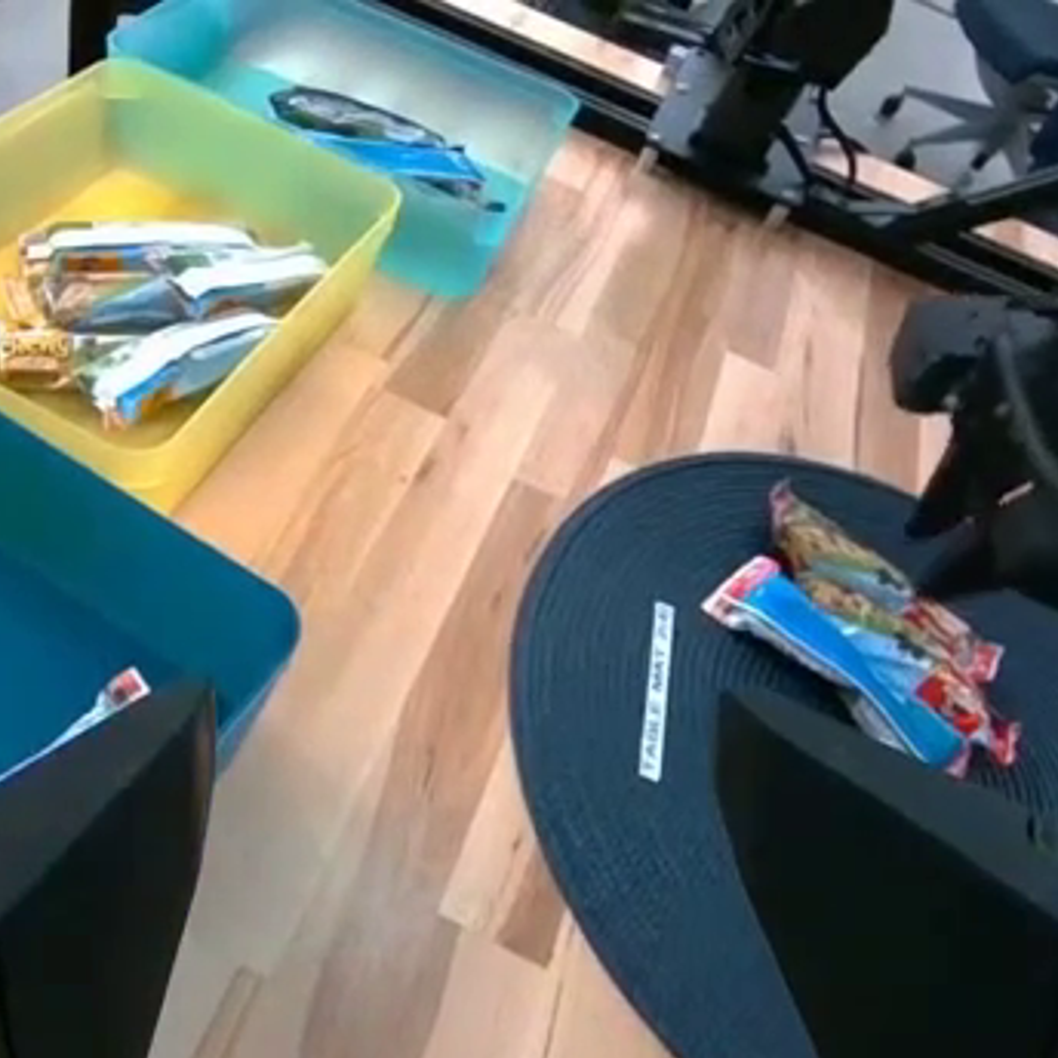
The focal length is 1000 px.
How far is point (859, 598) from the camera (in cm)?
48.5
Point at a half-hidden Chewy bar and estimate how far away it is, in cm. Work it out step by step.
Position in the image: (761, 604)
Opposite edges: (730, 579), (968, 758)
Apparent size = √((968 − 730)² + (758 − 579)²) = 298 px
True size ≈ 13.0 cm
Depth = focal length × true size ÷ apparent size = 1000 × 13.0 ÷ 298 = 43.6 cm
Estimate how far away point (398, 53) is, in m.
0.704
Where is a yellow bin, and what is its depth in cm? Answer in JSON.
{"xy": [124, 149], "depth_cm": 57.9}
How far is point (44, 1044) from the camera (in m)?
0.066
